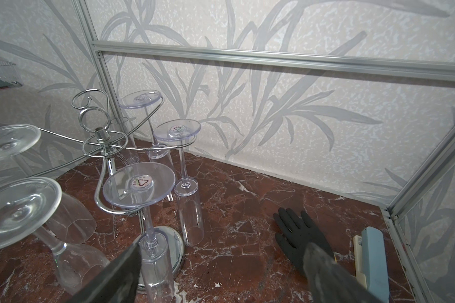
### How far must the fingertips go to be at the black glove near (302, 232)? (Unit: cm)
roughly 44.7 centimeters

